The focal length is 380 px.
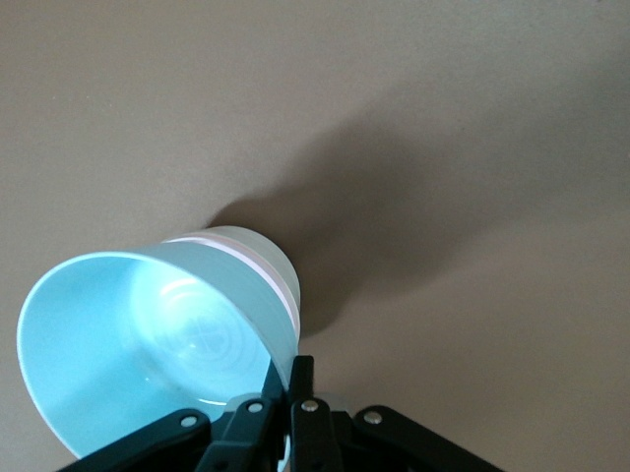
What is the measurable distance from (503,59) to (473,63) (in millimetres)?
15

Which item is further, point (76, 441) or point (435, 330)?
point (435, 330)

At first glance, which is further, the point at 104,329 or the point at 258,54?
the point at 258,54

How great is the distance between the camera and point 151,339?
20.1 cm

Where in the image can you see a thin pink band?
(284, 286)

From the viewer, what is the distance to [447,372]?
284 millimetres

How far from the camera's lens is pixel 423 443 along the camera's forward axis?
9.7 centimetres

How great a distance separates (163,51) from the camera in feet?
0.793

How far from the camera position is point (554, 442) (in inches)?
11.16

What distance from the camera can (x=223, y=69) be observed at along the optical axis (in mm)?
238

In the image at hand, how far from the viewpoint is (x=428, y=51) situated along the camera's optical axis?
21.3cm

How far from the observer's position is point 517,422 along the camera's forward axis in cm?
28.5

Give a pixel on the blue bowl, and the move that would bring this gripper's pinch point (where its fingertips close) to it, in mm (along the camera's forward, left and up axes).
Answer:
(148,343), offset (37, 79, 3)

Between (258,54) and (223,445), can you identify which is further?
(258,54)

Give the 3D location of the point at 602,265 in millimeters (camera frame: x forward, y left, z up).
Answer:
(233, -177, -17)

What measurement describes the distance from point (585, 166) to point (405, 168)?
3.99 inches

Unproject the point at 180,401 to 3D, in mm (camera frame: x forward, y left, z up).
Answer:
(200, 72, -87)

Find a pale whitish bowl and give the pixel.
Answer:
[235, 243]

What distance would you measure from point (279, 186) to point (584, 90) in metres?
0.184

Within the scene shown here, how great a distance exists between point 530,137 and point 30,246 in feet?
1.267
